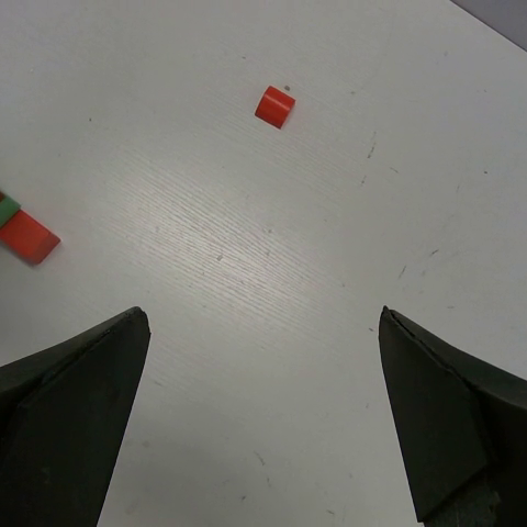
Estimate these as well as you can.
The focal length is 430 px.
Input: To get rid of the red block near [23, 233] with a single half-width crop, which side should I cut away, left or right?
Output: left
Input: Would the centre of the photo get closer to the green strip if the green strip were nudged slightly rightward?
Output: yes
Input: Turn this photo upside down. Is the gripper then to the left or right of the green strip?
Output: left
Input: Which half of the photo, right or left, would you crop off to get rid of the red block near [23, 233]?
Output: left
